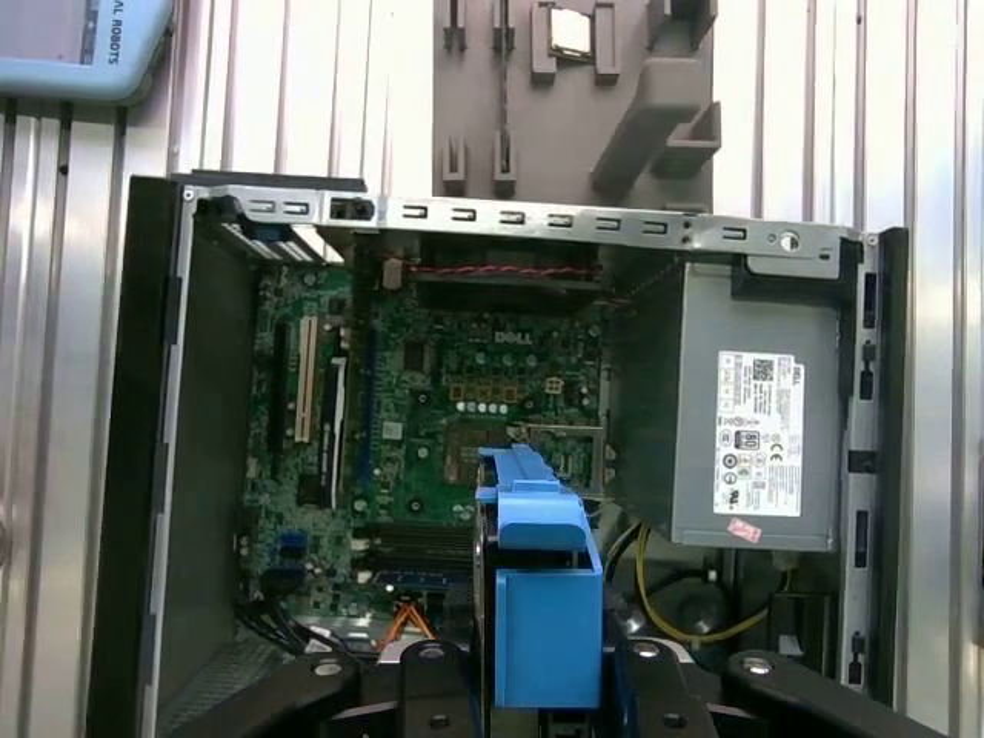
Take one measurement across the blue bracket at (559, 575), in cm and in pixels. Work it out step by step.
True span ≈ 2.1 cm
Edges: (495, 582), (601, 572)
Span in pixels = √((601 - 495)² + (582 - 572)²) = 106 px
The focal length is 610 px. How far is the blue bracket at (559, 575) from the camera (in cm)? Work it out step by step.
Depth = focal length × true span / span in pixels = 610 × 2.1 / 106 = 12.1 cm
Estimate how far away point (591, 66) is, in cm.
45.2
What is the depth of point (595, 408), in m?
0.432
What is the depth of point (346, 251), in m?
0.370
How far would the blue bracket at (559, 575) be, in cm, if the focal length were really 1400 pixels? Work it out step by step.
Depth = focal length × true span / span in pixels = 1400 × 2.1 / 106 = 27.7 cm
